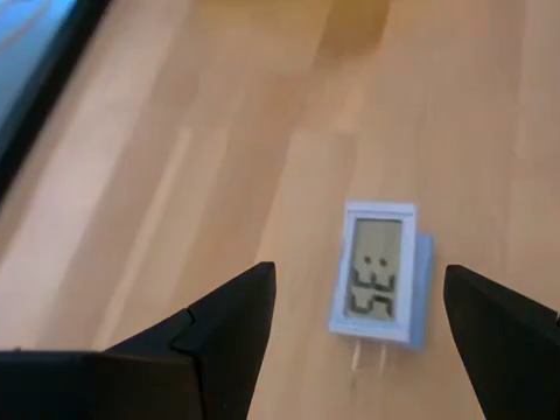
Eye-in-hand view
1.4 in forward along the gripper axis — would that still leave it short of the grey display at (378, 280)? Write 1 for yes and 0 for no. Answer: 1
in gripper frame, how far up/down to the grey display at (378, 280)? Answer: 1.2 in down
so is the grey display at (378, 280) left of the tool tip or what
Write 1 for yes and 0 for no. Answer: 0
